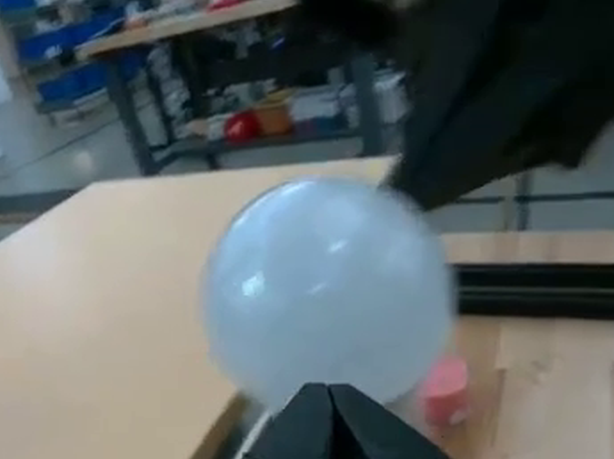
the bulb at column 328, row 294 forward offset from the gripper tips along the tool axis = 2.1 centimeters
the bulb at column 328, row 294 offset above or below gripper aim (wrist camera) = up by 1.6 centimeters
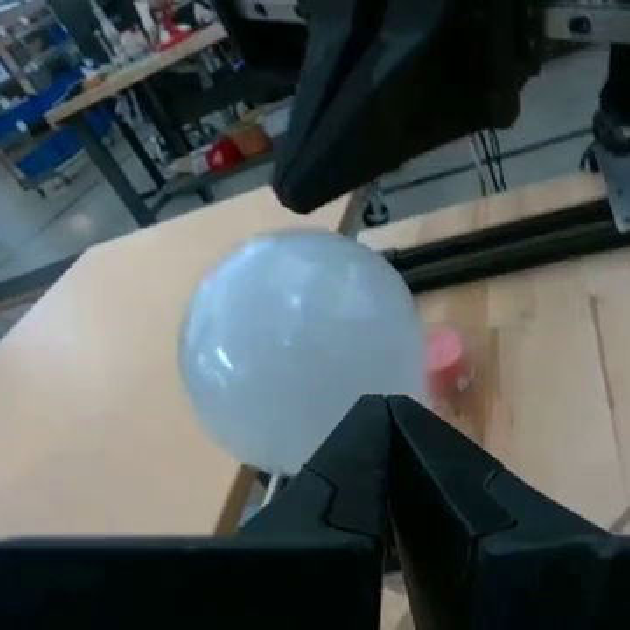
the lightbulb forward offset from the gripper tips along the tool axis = 0.9 centimeters
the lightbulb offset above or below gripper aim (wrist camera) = up by 1.3 centimeters
